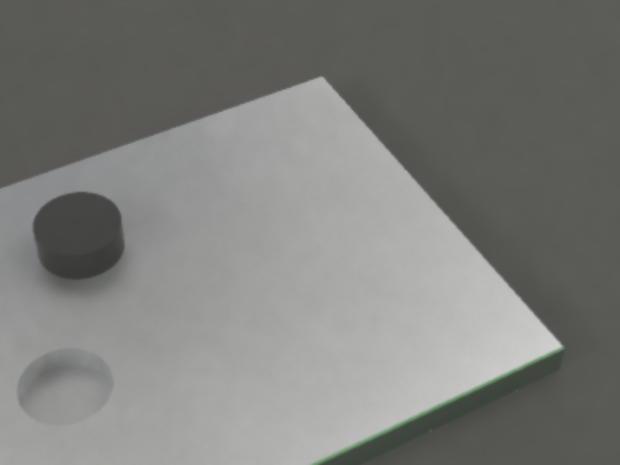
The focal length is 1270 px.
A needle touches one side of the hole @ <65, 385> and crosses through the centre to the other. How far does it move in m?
0.023

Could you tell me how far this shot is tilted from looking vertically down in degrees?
44

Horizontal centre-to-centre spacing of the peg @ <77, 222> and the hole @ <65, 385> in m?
0.045

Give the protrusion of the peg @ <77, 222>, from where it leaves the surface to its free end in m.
0.009

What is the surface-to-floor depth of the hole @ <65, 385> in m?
0.007

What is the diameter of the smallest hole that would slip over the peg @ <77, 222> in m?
0.023

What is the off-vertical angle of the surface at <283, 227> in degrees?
90

